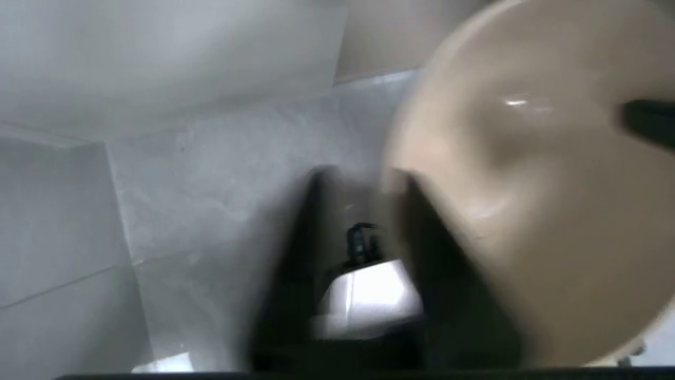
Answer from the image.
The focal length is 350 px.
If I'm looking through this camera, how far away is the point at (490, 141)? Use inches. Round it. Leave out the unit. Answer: 6
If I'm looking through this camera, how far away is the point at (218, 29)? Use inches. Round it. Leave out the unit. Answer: 12
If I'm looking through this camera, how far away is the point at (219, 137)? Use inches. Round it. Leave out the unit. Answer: 26
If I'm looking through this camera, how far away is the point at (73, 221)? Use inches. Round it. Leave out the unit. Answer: 21
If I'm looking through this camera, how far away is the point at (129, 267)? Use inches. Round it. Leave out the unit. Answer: 25
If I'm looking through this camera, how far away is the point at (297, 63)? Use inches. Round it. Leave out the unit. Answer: 16
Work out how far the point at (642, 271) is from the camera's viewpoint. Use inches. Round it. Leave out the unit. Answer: 5
